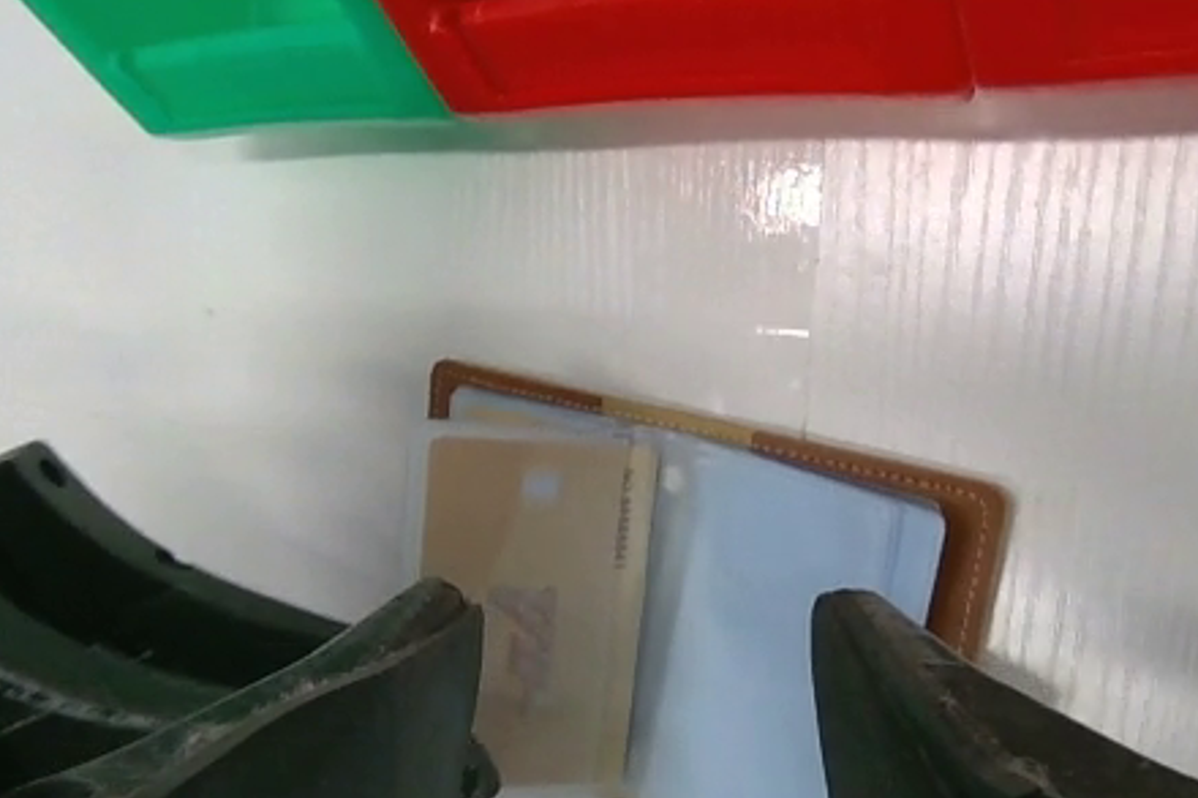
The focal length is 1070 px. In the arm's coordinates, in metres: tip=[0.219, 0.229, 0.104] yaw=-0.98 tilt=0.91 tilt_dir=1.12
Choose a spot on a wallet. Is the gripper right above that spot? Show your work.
Wallet: at (771, 521)
Spot straight below the gripper: (889, 527)
Gap right in the image ≈ -0.026 m
Gap up in the image ≈ -0.002 m
Image right, in the arm's axes = (cos(yaw), sin(yaw)) = (cos(-0.98), sin(-0.98)) = (0.557, -0.830)
Image up, in the arm's axes = (-sin(yaw), cos(yaw)) = (0.830, 0.557)
Move = gap right · image right + gap up · image up = -0.026 · (0.557, -0.830) + (-0.002) · (0.830, 0.557) = (-0.016, 0.020) m
Target = tip + move = (0.219, 0.229) + (-0.016, 0.020) = (0.203, 0.249) m
Length of the move = √((-0.016)² + 0.020²) = 0.026 m
Lined up (within 0.02 m)? 0.026 ≥ 0.02, so no
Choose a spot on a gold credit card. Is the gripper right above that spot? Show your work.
Gold credit card: at (537, 521)
Spot straight below the gripper: (889, 527)
Gap right in the image ≈ -0.086 m
Gap up in the image ≈ -0.005 m
Image right, in the arm's axes = (cos(yaw), sin(yaw)) = (cos(-0.98), sin(-0.98)) = (0.557, -0.830)
Image up, in the arm's axes = (-sin(yaw), cos(yaw)) = (0.830, 0.557)
Move = gap right · image right + gap up · image up = -0.086 · (0.557, -0.830) + (-0.005) · (0.830, 0.557) = (-0.052, 0.069) m
Target = tip + move = (0.219, 0.229) + (-0.052, 0.069) = (0.167, 0.298) m
Length of the move = √((-0.052)² + 0.069²) = 0.086 m
Lined up (within 0.02 m)? 0.086 ≥ 0.02, so no
